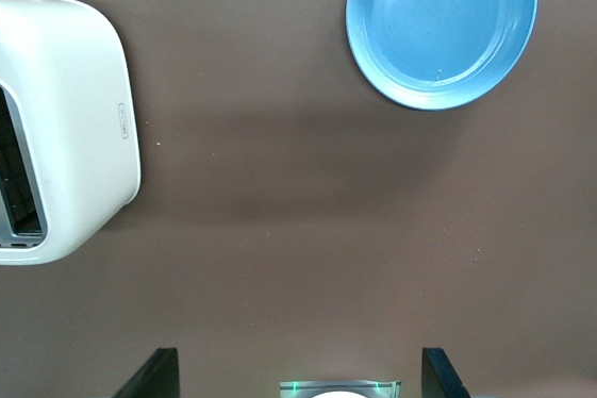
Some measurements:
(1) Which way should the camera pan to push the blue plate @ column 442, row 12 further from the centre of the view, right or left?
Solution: left
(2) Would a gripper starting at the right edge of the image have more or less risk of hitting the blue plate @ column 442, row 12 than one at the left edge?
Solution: more
